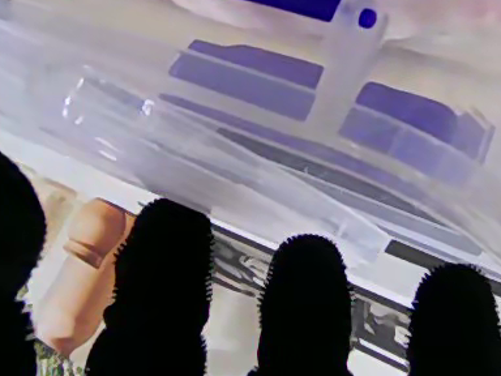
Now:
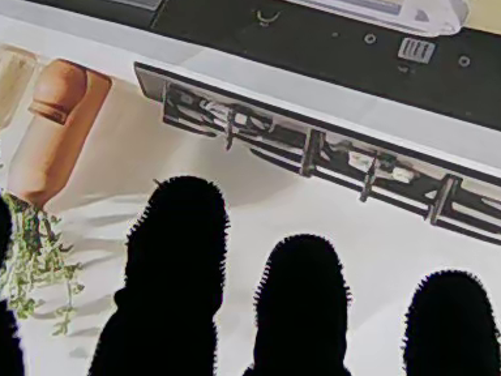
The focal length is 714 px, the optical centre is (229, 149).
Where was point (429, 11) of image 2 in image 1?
out of view
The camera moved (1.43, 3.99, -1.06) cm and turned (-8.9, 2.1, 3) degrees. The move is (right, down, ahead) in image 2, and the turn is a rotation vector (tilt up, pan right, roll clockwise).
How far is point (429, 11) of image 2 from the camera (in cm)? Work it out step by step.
Match in image 1: out of view, so can't triangulate
Depth by eye ≈ 21.3 cm
